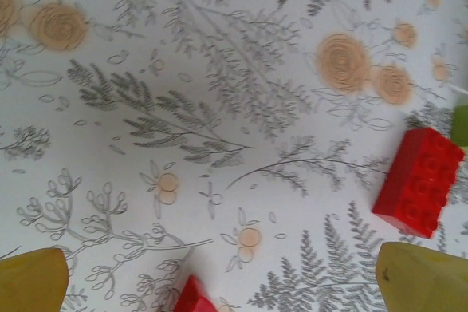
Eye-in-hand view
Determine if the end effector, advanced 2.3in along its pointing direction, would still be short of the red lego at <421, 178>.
yes
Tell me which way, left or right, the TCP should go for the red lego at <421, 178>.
right
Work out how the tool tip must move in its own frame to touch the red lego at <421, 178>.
4.9in to the right / 1.1in down / 3.7in forward
